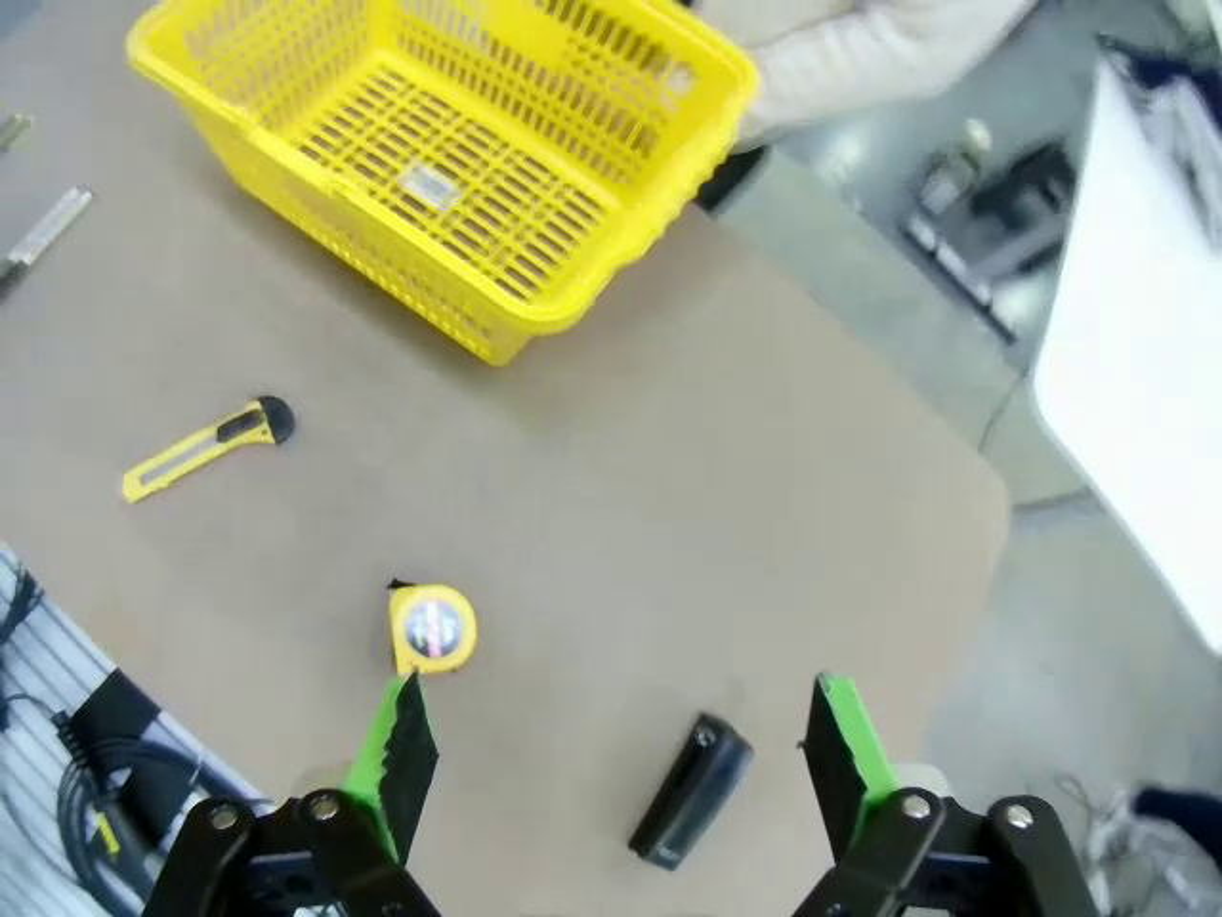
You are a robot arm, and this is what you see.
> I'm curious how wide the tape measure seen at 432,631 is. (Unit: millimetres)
59 millimeters
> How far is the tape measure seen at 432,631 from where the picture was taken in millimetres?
447 millimeters
